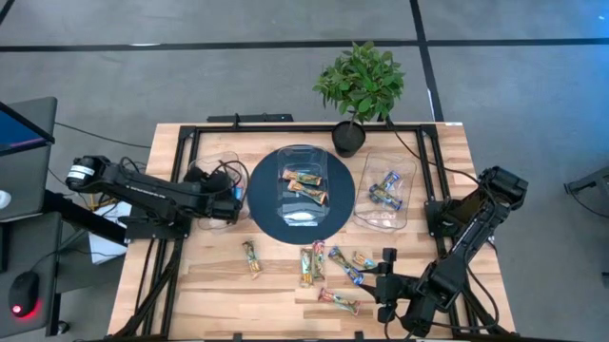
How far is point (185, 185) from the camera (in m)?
0.75
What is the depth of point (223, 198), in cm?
93.7
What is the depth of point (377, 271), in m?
0.78
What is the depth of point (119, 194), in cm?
77.5
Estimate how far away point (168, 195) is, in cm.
73.1
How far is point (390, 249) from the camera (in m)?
0.78
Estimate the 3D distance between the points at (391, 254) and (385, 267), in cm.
3.7
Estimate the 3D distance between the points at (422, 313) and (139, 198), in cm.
76.3
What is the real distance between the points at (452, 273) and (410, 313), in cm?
12.7
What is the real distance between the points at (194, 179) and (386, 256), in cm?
58.6
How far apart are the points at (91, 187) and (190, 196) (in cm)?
21.2
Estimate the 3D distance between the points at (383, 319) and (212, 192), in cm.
54.5
